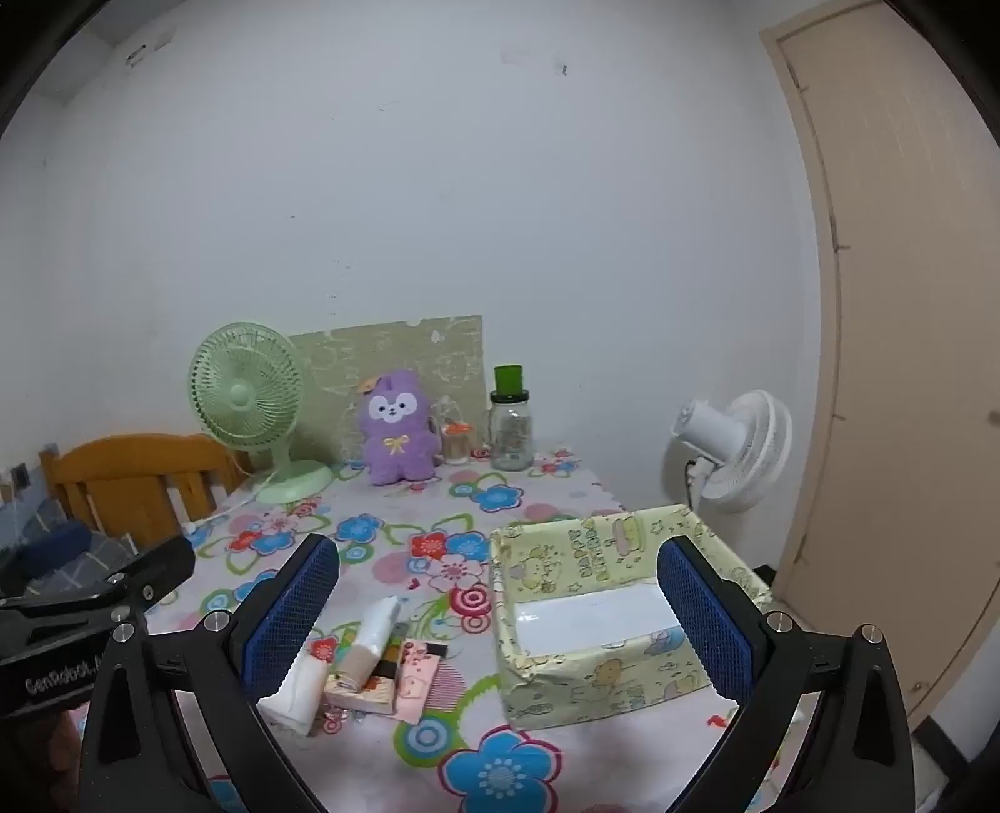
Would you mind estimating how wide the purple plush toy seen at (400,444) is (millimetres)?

I'd estimate 127 mm.

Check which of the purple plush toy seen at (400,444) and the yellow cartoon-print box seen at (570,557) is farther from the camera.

The purple plush toy is further.

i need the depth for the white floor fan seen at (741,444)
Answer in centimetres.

Roughly 70.5 cm from the viewpoint.

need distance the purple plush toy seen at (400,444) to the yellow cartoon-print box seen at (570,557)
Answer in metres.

About 0.417 m, straight-line.

